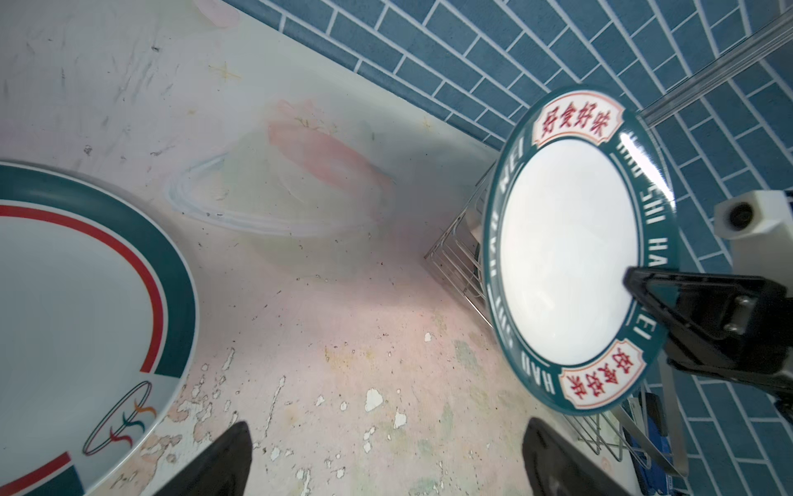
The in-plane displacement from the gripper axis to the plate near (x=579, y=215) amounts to 5.7 in to the right and 1.2 in up.
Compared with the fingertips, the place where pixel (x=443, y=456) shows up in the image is lower.
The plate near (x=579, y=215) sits 7.8 in from the gripper's fingertips.
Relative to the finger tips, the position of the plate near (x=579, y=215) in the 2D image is higher.
